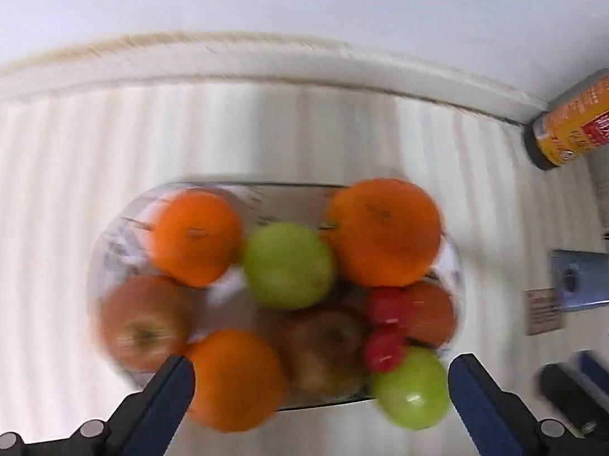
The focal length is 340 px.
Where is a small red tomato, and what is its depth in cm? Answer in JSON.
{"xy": [387, 345], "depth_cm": 18.5}
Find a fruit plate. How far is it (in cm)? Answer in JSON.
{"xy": [222, 305], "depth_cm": 23.0}
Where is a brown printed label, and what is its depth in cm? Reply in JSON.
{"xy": [591, 118], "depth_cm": 25.1}
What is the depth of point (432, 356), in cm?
19.4
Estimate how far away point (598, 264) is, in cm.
34.9
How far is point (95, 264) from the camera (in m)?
0.193
